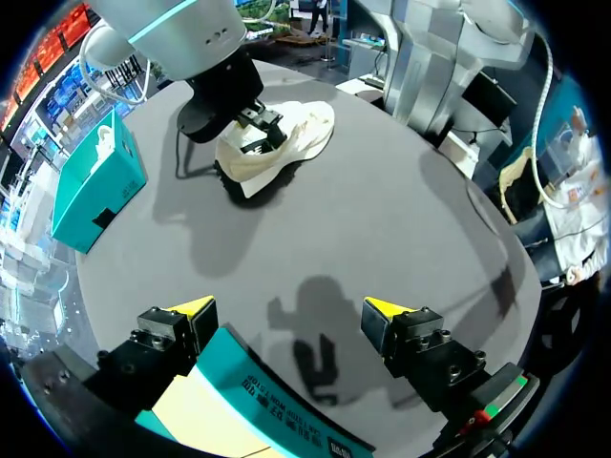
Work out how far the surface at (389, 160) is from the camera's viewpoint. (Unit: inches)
About 15.4 inches
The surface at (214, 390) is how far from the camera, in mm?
About 127 millimeters
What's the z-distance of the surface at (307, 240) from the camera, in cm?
About 32.9 centimeters
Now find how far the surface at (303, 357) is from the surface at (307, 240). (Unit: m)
About 0.187 meters
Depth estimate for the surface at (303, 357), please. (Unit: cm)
About 25.8 centimeters
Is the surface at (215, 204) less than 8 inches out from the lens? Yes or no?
No
